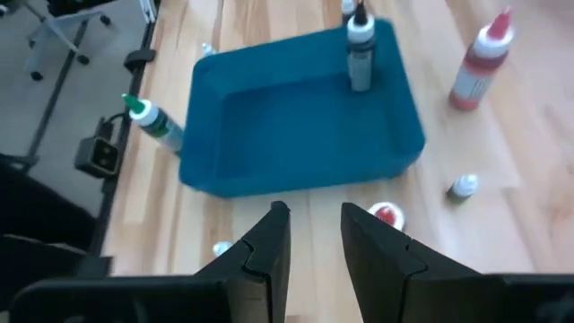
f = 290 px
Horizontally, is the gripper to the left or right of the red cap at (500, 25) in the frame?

left

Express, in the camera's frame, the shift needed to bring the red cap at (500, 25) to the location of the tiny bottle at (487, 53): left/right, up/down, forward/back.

left 1 millimetre, down 18 millimetres and forward 15 millimetres

